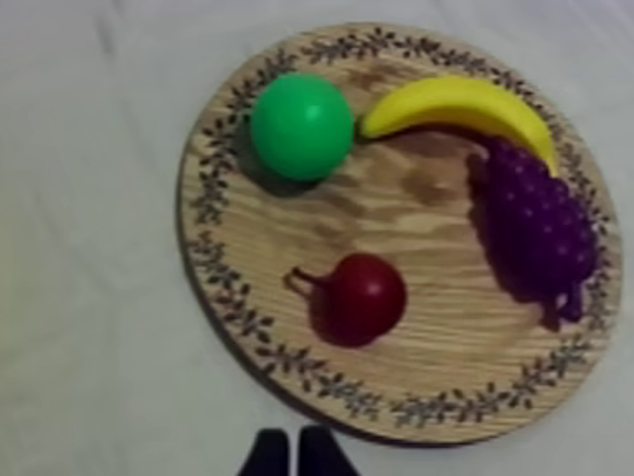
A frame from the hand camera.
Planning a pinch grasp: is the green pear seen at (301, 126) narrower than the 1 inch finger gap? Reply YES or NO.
NO
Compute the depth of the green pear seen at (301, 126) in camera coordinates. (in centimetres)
approximately 37 centimetres
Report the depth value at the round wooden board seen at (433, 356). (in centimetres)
approximately 39 centimetres
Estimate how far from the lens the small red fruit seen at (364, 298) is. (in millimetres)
approximately 356 millimetres
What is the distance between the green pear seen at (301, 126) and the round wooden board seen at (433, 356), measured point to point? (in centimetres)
approximately 16 centimetres
